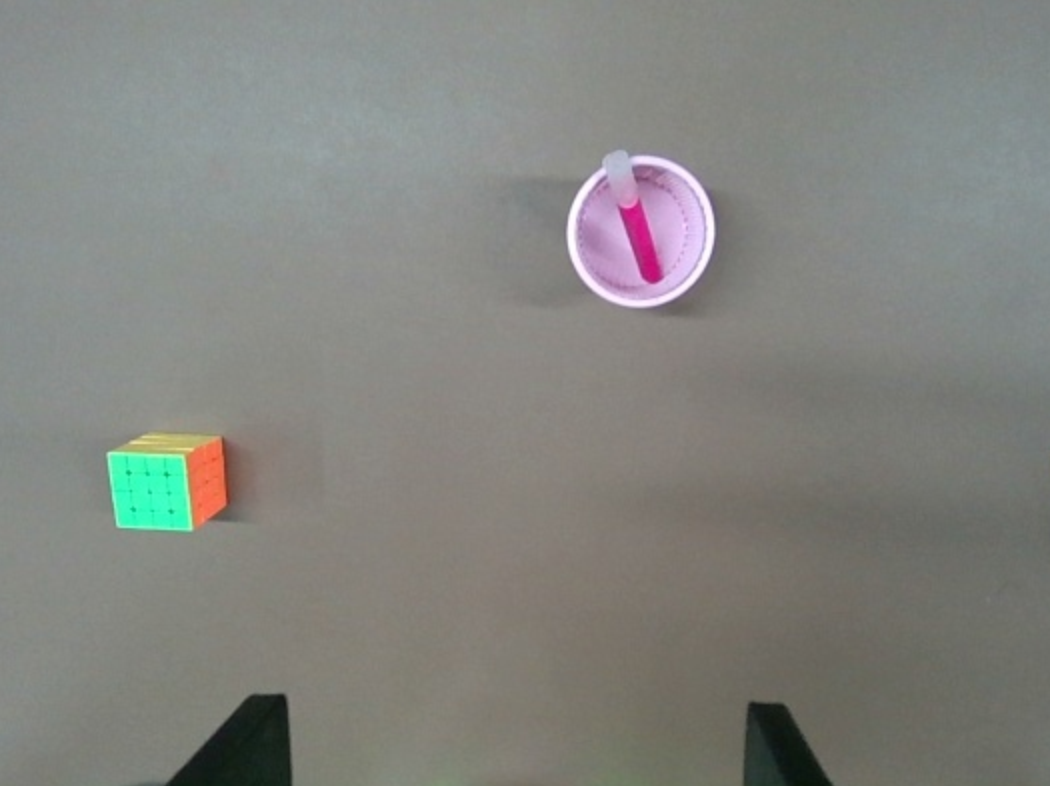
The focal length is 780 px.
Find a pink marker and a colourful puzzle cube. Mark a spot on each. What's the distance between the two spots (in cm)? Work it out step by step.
Pink marker: at (621, 175), depth ≈ 45.5 cm
Colourful puzzle cube: at (167, 475), depth ≈ 56.4 cm
Difference in the image plane ≈ 37.0 cm
Depth difference = 56.4 - 45.5 = 10.9 cm
Total distance = √(difference in the image plane² + depth difference²) = √(37.0² + 10.9²) = 38.6 cm
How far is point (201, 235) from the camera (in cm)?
57.4
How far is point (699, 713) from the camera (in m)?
0.671
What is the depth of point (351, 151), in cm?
55.5
